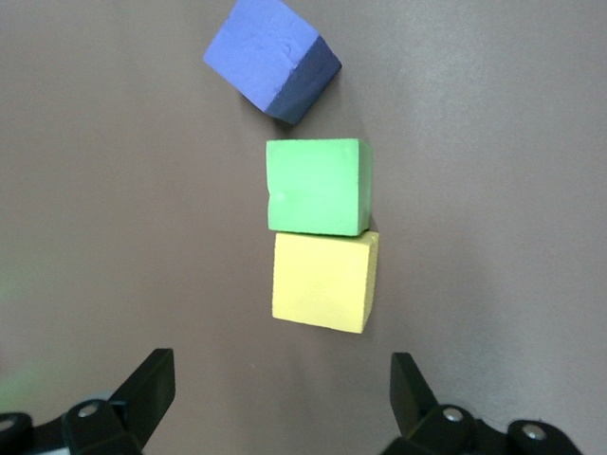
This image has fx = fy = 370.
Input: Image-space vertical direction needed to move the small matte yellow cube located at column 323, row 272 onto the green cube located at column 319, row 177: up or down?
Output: Up.
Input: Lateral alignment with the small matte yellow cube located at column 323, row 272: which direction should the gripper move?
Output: Right.
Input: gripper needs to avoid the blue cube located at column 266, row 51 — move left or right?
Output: Right.
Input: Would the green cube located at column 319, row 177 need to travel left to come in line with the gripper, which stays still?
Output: Yes.
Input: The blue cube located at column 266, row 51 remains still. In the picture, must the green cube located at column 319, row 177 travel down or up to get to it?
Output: Up.
